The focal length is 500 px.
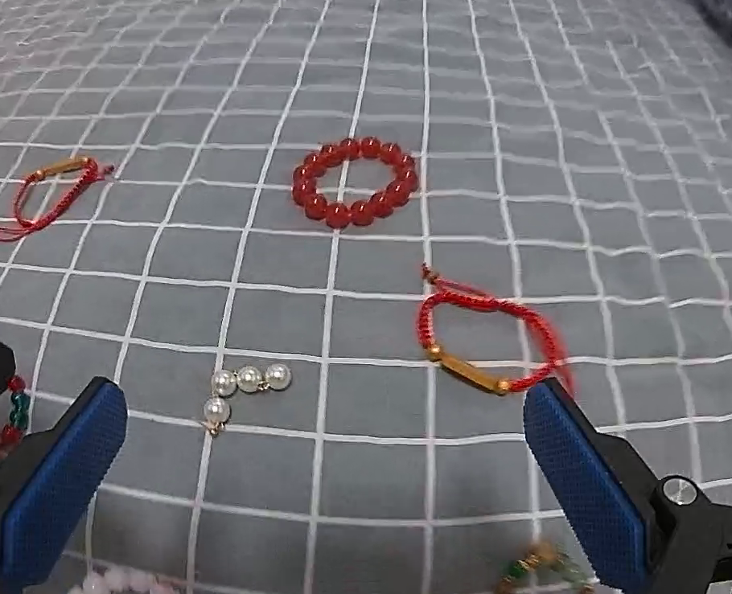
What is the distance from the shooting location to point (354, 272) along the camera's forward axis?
254 mm

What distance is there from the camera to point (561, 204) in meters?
0.287

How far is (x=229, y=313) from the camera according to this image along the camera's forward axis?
0.236 m

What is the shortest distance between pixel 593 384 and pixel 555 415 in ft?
0.468

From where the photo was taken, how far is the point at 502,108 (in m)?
0.341

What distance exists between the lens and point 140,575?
168mm

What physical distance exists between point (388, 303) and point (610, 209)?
162 mm

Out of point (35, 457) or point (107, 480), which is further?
point (107, 480)

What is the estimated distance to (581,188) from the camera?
0.296 metres

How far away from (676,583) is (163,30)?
0.510 m

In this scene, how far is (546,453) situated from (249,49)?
0.387m

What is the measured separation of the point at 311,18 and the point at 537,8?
0.812ft

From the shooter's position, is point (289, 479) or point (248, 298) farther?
point (248, 298)

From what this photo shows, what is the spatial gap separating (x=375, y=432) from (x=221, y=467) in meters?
0.068

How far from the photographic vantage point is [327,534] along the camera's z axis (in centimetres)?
18.8

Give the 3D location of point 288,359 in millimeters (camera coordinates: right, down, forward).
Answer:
(-36, 29, 227)

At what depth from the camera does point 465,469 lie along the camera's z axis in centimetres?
20.6

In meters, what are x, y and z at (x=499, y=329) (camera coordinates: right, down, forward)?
(0.066, 0.017, 0.241)

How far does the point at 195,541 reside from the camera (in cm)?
18.1

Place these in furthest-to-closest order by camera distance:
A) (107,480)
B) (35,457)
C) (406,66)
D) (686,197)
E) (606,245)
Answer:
(406,66)
(686,197)
(606,245)
(107,480)
(35,457)

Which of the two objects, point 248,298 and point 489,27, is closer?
point 248,298

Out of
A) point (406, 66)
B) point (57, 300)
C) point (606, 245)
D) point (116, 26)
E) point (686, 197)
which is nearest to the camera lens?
point (57, 300)

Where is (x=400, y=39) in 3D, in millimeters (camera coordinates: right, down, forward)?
(34, -224, 392)
